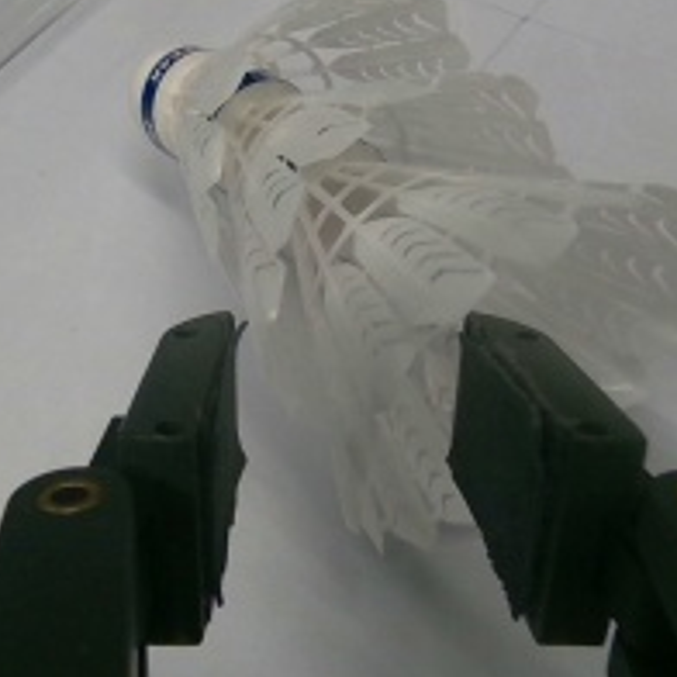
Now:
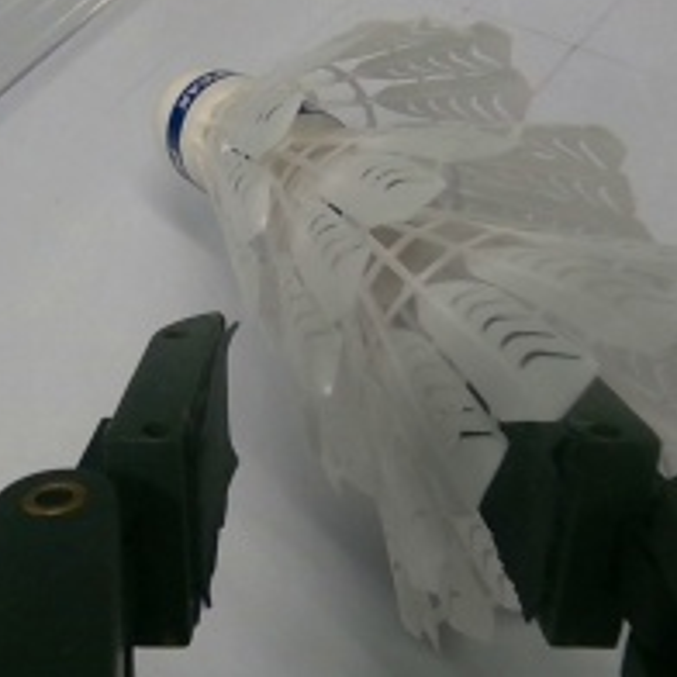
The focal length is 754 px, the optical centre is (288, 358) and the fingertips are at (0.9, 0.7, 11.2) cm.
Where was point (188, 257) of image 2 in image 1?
[163, 221]
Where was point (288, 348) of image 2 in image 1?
[243, 284]
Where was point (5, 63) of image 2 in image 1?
out of view
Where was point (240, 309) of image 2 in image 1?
[206, 259]
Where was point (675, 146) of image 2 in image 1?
[614, 107]
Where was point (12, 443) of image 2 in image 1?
[4, 399]
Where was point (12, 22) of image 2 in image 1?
out of view
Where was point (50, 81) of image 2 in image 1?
[34, 64]
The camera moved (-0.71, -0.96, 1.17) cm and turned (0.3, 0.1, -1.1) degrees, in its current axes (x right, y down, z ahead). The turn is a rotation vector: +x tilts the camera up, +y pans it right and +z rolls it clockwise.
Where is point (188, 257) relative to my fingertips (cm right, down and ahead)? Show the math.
Match in image 1: (163, 221)
Lens distortion: small
With the camera's turn undone = (163, 221) rotated by (-0.3, -0.1, 1.1) degrees = (164, 223)
Parallax in y = 223 - 257 = -34 px
Pixels from centre = 223 - 358 = -135 px
Depth = (focal length * move down - pixels from centre * move ahead) / parallax = (754 * (-0.96) - (-135) * 1.17) / (-34) = (-723.84 - (-157.95)) / (-34) = -565.89 / (-34) = 16.6 cm
Right of the camera = (x - centre x) * depth / focal length = (188 - 288) * 16.6 / 754 = -2.2 cm
Down from the camera = (y - centre y) * depth / focal length = (257 - 358) * 16.6 / 754 = -2.2 cm
Offset = (right, down, depth) - fingertips = (-2.2, -2.2, 16.6) - (0.9, 0.7, 11.2) = (-3.1, -2.9, 5.4) cm
Between the fingers? no
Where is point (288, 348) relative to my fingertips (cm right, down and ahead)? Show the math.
Match in image 1: (243, 284)
Lens distortion: small
With the camera's turn undone = (243, 284) rotated by (-0.3, -0.1, 1.1) degrees = (243, 287)
Parallax in y = 287 - 348 = -61 px
Pixels from centre = 287 - 358 = -71 px
Depth = (focal length * move down - pixels from centre * move ahead) / parallax = (754 * (-0.96) - (-71) * 1.17) / (-61) = (-723.84 - (-83.07)) / (-61) = -640.77 / (-61) = 10.5 cm
Right of the camera = (x - centre x) * depth / focal length = (288 - 288) * 10.5 / 754 = 0.0 cm
Down from the camera = (y - centre y) * depth / focal length = (348 - 358) * 10.5 / 754 = -0.1 cm
Offset = (right, down, depth) - fingertips = (0.0, -0.1, 10.5) - (0.9, 0.7, 11.2) = (-0.9, -0.8, -0.7) cm
Between the fingers? yes
